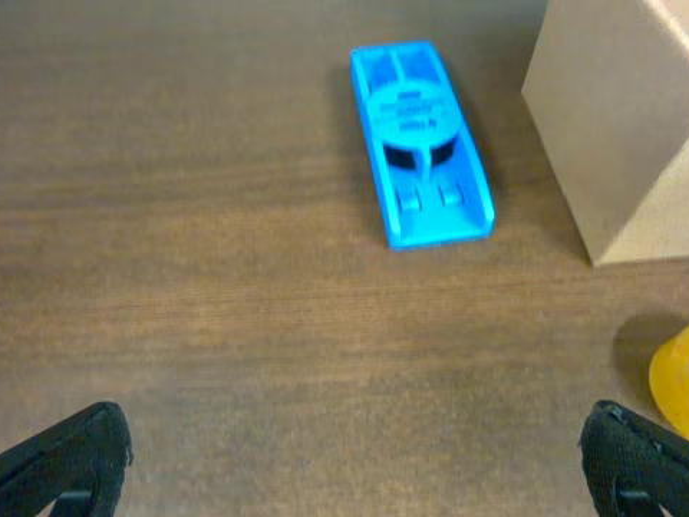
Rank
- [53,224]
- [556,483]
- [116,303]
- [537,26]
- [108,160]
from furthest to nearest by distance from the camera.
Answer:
[537,26], [108,160], [53,224], [116,303], [556,483]

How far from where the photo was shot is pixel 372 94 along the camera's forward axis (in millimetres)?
262

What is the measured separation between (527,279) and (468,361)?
2.09 inches

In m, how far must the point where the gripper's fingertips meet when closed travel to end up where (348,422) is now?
0.10

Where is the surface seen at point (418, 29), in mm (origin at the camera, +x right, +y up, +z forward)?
(54, 168, 340)

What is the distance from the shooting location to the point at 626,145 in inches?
7.46

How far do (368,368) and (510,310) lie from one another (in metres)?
0.07

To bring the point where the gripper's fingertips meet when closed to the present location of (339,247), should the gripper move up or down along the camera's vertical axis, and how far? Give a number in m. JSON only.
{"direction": "up", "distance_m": 0.039}

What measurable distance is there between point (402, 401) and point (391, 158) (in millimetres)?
126

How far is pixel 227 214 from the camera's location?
25.7 cm

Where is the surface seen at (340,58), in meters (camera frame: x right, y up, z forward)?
(-0.002, 0.140, 0.326)

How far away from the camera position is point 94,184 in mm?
275

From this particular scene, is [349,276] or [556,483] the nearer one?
[556,483]

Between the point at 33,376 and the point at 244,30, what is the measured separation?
27.0cm

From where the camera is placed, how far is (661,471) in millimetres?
70

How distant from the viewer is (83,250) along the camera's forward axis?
0.25 m

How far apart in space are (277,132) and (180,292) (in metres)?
0.12

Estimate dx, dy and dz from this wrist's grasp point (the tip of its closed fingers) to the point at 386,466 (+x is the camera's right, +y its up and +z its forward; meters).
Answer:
(0.014, -0.049, 0.089)

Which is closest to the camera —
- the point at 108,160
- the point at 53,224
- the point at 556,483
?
the point at 556,483

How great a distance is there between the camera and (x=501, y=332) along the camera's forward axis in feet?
0.69

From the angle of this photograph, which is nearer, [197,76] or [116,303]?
[116,303]

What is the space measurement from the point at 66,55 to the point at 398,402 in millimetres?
342

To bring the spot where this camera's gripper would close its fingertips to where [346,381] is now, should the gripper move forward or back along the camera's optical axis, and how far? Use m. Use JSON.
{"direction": "forward", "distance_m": 0.108}

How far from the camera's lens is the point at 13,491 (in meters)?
0.07

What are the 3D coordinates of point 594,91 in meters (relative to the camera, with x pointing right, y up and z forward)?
(0.115, 0.077, 0.209)

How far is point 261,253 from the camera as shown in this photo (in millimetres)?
242

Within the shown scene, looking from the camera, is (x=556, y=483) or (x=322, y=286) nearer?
(x=556, y=483)
